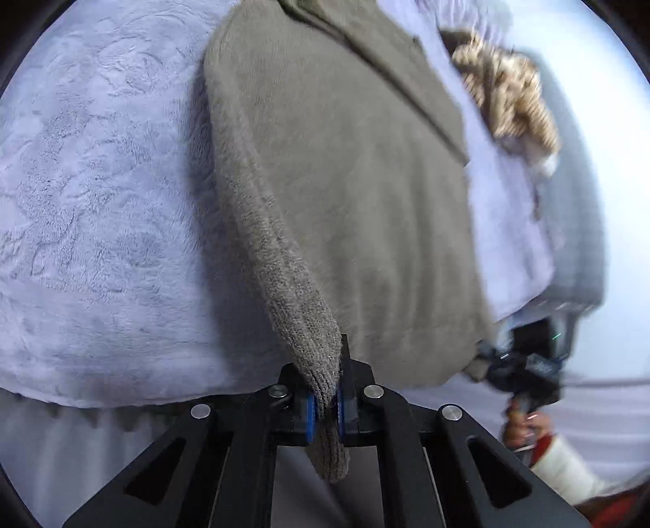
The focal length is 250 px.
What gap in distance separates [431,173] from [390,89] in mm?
115

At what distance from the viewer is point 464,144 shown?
322 millimetres

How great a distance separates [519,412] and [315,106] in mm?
414

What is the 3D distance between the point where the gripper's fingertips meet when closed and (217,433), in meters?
0.080

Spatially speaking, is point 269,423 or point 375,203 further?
point 375,203

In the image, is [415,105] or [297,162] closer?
[297,162]

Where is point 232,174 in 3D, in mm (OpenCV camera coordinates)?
(-38, -42, 91)

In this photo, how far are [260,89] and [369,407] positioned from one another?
0.190m

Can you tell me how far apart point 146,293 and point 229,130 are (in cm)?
8.5

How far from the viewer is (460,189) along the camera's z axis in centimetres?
27.7

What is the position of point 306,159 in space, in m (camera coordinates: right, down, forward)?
(-0.012, -0.075, 0.149)

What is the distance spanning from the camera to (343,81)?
17.8 centimetres

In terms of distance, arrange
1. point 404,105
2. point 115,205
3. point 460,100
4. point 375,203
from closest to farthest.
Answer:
1. point 115,205
2. point 375,203
3. point 404,105
4. point 460,100

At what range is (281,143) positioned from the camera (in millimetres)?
141

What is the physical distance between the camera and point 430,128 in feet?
0.879

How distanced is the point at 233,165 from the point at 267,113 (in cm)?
7.6

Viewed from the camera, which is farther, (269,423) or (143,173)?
(143,173)

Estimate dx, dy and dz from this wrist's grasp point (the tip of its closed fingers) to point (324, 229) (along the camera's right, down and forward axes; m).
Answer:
(0.000, -0.063, 0.017)

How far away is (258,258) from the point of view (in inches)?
3.45

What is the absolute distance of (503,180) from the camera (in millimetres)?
623

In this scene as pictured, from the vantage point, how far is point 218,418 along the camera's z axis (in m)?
0.063

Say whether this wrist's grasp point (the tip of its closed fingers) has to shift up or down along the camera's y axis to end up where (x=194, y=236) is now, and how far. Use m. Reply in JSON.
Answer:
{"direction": "up", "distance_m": 0.054}

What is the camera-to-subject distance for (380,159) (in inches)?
7.46

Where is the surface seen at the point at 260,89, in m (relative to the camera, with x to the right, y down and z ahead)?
(-0.044, -0.128, 0.132)

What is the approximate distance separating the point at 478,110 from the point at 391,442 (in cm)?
85.3

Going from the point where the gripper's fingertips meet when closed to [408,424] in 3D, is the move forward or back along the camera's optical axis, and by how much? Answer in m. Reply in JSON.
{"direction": "back", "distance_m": 0.072}

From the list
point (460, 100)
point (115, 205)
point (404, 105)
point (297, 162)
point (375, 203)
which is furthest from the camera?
point (460, 100)
